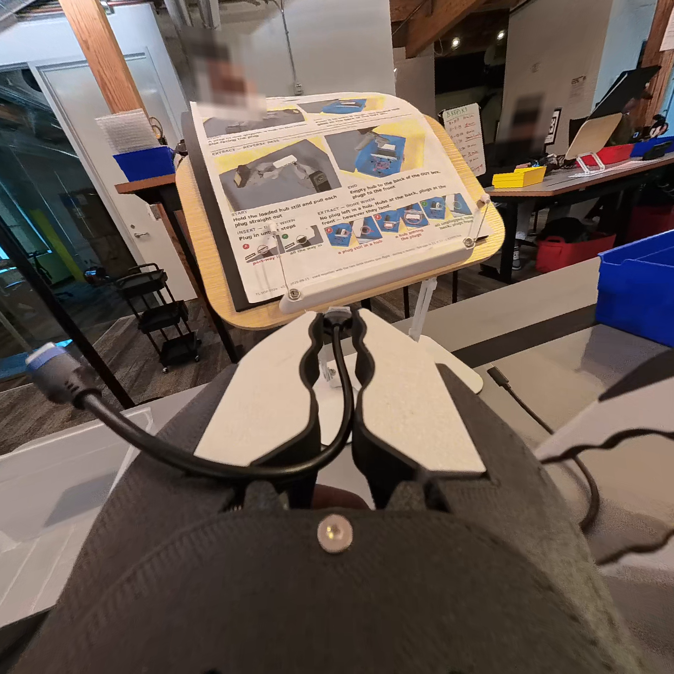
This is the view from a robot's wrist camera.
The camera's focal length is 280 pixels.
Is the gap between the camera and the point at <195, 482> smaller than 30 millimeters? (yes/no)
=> No
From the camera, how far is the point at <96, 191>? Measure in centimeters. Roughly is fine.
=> Estimated at 297 centimeters.
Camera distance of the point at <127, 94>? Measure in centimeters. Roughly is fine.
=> 181 centimeters, roughly.
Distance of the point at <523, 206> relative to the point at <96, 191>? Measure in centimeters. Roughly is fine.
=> Roughly 412 centimeters.
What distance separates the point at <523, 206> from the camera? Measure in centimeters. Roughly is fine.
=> About 230 centimeters from the camera.
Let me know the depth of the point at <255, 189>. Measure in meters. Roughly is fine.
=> I'd say 0.31 meters.
